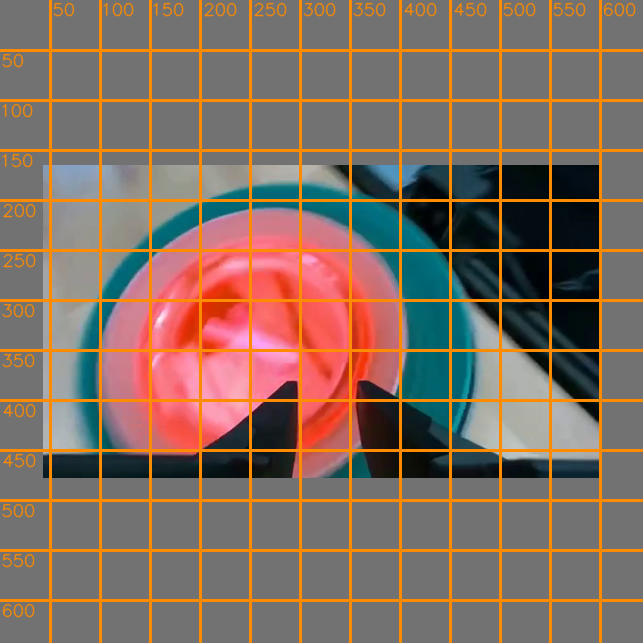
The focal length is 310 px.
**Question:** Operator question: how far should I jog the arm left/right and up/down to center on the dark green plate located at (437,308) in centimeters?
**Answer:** 7.5 to the right; 1.0 up

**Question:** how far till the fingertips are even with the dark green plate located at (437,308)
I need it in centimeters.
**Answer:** 8.6

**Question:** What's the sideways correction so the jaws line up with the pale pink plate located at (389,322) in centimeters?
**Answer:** 4.4 to the right

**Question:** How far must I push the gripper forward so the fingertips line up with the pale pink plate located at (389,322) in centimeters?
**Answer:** 7.8

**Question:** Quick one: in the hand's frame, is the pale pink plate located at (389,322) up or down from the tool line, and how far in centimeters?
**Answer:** 0.3 up

